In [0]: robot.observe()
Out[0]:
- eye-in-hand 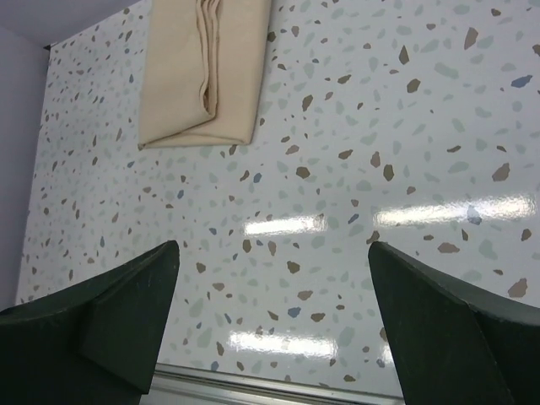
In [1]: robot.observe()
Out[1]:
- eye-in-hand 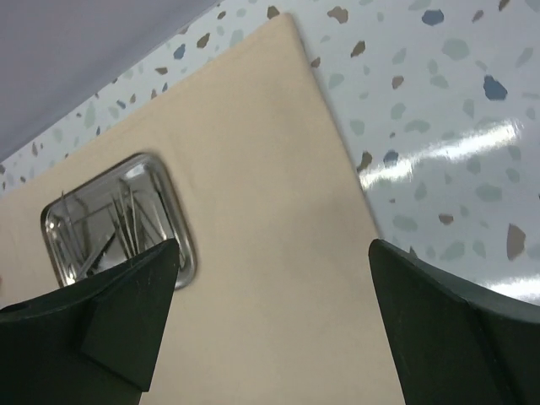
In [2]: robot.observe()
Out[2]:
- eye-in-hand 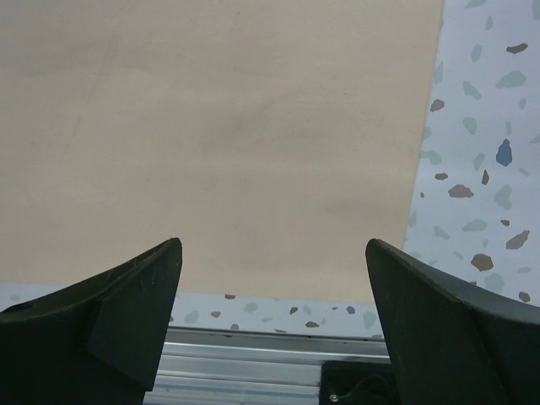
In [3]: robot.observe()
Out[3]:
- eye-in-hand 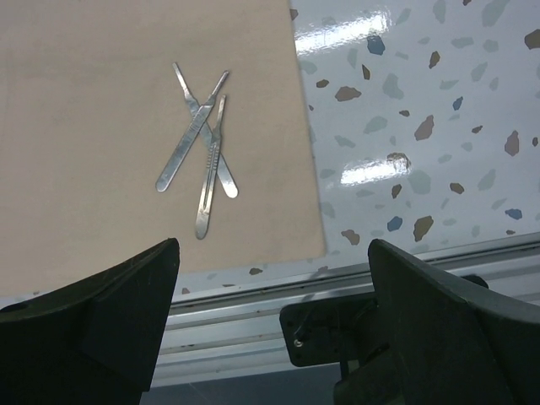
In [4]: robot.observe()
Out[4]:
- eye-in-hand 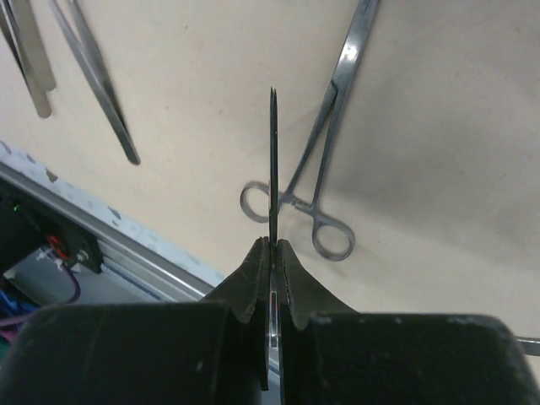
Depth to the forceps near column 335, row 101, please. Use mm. approximately 136 mm
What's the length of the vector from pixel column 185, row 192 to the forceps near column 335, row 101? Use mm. approximately 127 mm
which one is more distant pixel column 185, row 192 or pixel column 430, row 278 pixel column 185, row 192
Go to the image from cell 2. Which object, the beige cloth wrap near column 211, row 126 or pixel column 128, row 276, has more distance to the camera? the beige cloth wrap near column 211, row 126
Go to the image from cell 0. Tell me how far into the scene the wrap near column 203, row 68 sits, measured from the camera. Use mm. approximately 520 mm
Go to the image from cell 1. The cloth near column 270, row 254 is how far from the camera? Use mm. approximately 336 mm
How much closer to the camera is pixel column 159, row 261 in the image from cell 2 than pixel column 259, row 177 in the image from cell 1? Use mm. 212 mm
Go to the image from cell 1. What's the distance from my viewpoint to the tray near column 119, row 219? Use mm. approximately 413 mm
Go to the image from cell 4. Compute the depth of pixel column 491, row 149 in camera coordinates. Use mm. approximately 118 mm
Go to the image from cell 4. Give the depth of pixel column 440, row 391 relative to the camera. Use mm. approximately 29 mm
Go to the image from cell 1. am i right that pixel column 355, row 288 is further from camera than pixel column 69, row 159 nope
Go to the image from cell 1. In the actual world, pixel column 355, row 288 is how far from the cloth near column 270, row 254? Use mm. approximately 89 mm
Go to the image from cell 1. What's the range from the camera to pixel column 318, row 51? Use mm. approximately 298 mm
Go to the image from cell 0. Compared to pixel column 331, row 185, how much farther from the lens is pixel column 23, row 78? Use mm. approximately 383 mm
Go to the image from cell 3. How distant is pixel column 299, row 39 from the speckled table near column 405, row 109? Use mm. approximately 105 mm
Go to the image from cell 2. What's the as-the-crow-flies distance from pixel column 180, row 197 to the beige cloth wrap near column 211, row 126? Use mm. approximately 68 mm
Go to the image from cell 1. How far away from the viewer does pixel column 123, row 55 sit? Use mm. approximately 383 mm
